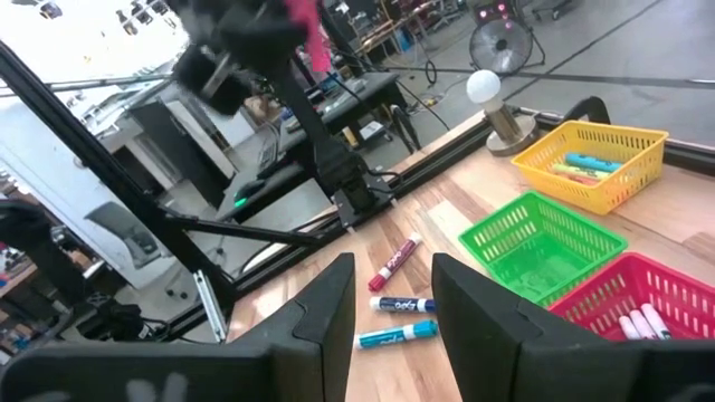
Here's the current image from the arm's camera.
Q: Tell me whether the hand should shift up or down, as the wrist camera sees it, to point at the light-blue marker seen at (422, 329).
A: down
Q: State the lateral offset of the red basket seen at (637, 280) with respect to the gripper tips. Give it in millimeters. Leave out the unit. Positive means right.
A: 230
Q: How much further along its pointing direction must the tool tip go to reach the level of the red basket seen at (637, 280) in millimeters? Leave out the unit.
A: 171
Q: Estimate how far from the lens the light-blue marker seen at (422, 329) is. Give it in millimeters. Leave out the unit.
A: 424
Q: Find the gripper-frame vertical offset from the pointing axis to the red basket seen at (637, 280). Give it in millimeters. Leave out the unit. Use signs: + is down.
A: 116
Q: does the tool need to go right to center on the light-blue marker seen at (422, 329)
Return a boolean.
A: true
